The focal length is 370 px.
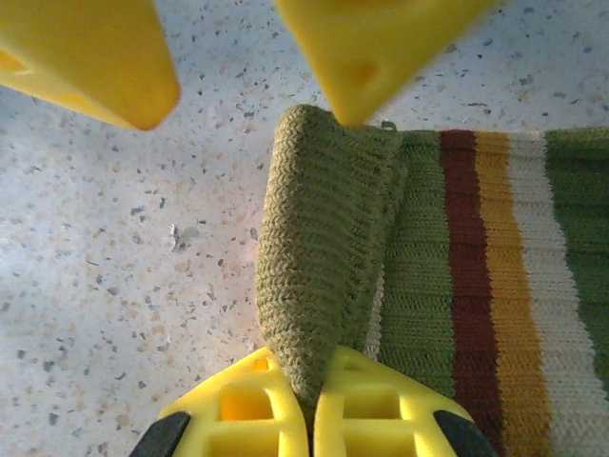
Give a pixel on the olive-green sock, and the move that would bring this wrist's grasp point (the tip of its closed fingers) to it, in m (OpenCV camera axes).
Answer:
(324, 238), offset (0.003, -0.033, -0.009)

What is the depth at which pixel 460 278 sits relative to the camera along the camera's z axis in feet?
0.298

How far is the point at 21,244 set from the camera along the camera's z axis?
0.464 feet

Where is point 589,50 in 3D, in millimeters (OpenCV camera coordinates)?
(89, -57, 116)

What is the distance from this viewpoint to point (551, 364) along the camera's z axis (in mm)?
80

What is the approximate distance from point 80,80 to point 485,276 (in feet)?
0.305

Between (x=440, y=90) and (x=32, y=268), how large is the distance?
158 mm

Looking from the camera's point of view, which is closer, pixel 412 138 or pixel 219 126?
pixel 412 138

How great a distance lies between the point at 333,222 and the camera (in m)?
0.086

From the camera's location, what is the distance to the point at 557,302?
8.5 centimetres

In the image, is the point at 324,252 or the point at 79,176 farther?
the point at 79,176

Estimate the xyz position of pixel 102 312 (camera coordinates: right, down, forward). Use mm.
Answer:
(-68, 27, 123)

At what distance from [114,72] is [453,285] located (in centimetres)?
8.5

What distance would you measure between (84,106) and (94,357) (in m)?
0.086

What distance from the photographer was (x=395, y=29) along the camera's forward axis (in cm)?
3.6

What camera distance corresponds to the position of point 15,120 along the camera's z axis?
0.549 ft

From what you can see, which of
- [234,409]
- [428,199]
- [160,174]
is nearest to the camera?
[234,409]

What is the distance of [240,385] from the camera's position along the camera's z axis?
73mm
